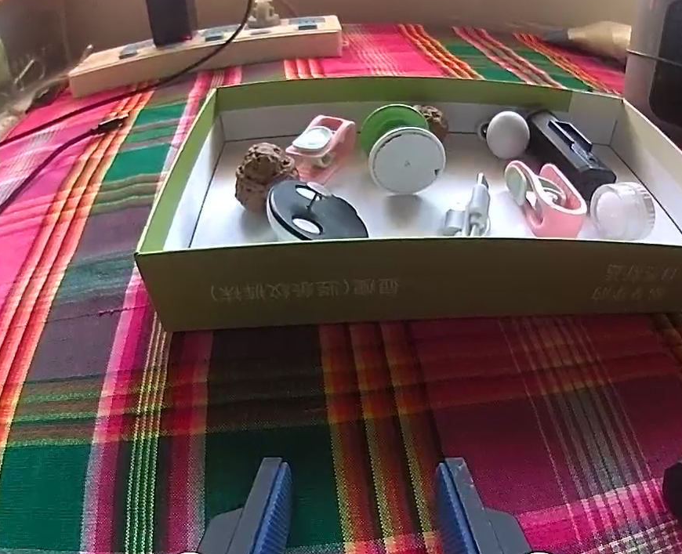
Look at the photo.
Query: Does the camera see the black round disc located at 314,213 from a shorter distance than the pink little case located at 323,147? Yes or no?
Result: Yes.
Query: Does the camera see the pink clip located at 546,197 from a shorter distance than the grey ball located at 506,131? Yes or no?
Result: Yes.
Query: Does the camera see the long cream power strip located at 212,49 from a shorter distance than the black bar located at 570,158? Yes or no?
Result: No.
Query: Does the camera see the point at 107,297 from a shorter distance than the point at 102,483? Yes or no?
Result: No.
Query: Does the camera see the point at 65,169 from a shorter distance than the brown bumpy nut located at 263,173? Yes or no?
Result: No.
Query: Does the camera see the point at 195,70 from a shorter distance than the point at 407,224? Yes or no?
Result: No.
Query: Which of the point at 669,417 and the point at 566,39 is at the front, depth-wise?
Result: The point at 669,417.
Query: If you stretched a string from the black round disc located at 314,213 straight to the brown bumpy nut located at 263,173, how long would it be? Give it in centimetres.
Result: Around 3.1 cm.
